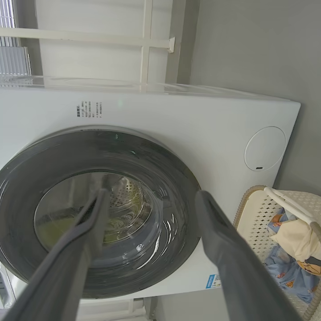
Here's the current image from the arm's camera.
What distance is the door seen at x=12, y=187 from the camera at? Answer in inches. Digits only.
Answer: 14.6
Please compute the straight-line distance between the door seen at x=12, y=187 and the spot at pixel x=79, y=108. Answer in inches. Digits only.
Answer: 7.2
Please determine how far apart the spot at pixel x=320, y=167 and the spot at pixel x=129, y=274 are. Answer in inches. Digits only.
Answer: 20.0
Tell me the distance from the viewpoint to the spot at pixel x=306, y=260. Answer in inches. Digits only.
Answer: 16.2
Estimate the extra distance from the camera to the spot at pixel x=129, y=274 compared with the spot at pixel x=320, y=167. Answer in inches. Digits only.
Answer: 3.3
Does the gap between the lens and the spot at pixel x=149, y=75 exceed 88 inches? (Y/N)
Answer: N
